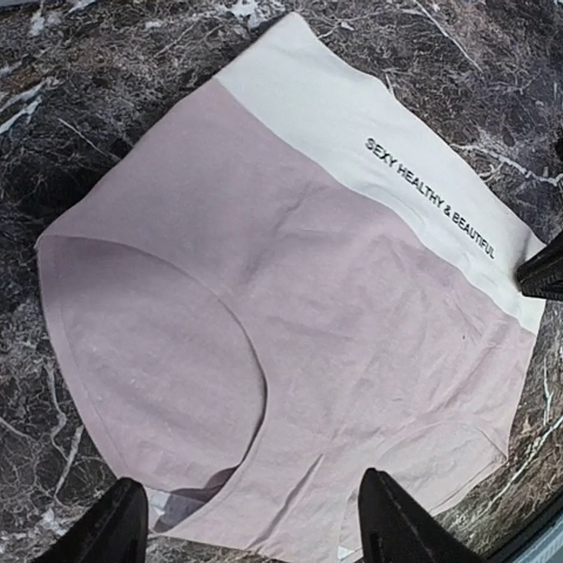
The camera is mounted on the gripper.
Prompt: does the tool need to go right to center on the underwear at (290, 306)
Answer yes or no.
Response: yes

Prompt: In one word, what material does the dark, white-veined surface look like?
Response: Marble

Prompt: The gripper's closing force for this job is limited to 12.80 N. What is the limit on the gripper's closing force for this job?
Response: The gripper's closing force is limited to 12.80 N.

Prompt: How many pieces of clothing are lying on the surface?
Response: Just one

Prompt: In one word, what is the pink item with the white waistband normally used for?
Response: Wearing

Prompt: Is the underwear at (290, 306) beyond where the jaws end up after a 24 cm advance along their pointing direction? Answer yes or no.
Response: no

